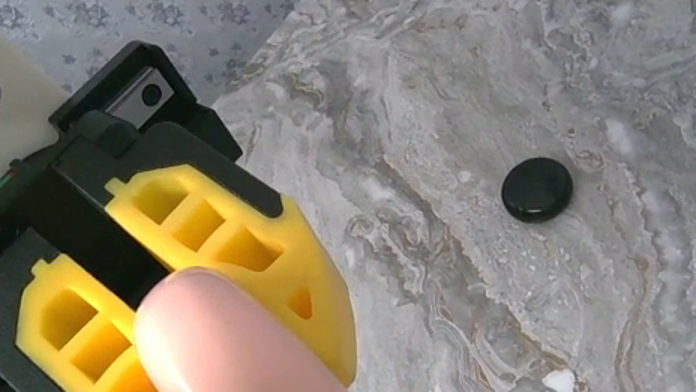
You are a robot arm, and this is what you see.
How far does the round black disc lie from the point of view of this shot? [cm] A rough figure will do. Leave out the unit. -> 41
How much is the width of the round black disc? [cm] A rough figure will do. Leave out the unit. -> 5
